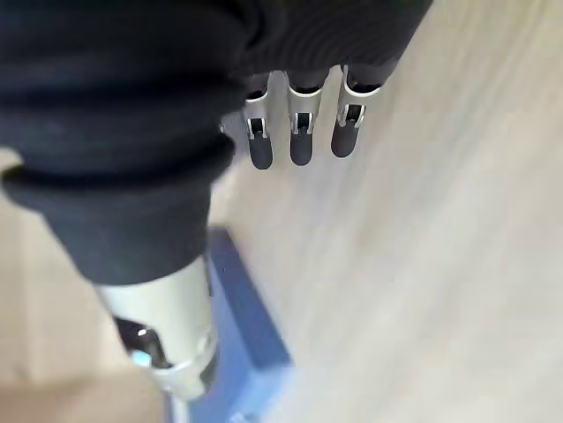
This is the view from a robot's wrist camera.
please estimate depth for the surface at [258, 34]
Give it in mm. 57 millimetres
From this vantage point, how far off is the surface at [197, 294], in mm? 66 millimetres
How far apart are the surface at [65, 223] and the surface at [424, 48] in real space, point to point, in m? 0.177 metres
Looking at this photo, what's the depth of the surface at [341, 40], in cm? 6.6 centimetres
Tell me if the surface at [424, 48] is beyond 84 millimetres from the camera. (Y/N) Y
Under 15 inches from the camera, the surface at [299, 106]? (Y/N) Y
